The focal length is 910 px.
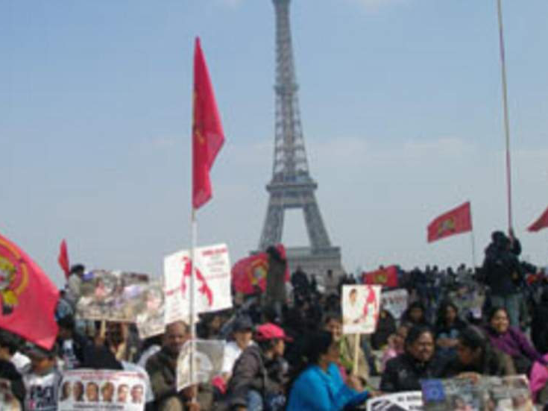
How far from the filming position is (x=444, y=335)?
391 inches

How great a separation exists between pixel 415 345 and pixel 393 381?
36 centimetres

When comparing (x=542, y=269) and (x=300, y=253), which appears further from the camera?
(x=300, y=253)

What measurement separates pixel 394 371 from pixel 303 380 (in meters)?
1.85

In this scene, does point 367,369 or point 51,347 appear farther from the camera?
point 367,369

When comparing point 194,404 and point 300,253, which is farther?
point 300,253

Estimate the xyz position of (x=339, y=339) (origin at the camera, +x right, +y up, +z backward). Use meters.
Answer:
(0.67, -1.37, -9.34)

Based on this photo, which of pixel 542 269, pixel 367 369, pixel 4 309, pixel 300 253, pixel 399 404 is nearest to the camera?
pixel 399 404

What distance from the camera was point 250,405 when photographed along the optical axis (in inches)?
287

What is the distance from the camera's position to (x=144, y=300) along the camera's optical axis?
8931mm

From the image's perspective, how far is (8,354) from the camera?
8.06 m

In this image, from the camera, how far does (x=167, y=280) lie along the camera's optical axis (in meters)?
7.28

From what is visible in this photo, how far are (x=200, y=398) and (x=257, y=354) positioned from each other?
2.40 ft

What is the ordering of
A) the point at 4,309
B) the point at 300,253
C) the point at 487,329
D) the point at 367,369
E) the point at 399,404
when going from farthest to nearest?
1. the point at 300,253
2. the point at 367,369
3. the point at 487,329
4. the point at 4,309
5. the point at 399,404

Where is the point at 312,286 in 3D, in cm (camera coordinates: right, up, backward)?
(108, -228, -2593)

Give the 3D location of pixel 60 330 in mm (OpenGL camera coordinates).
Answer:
(-2246, -1307, -9515)

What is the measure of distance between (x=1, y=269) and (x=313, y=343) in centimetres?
264

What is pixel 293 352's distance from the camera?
21.5ft

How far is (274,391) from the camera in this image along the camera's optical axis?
7.62 meters

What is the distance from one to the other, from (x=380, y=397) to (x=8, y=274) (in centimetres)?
306

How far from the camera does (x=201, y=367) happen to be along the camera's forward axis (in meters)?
6.99

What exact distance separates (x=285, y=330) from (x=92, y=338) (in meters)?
4.35

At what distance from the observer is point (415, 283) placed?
78.9ft
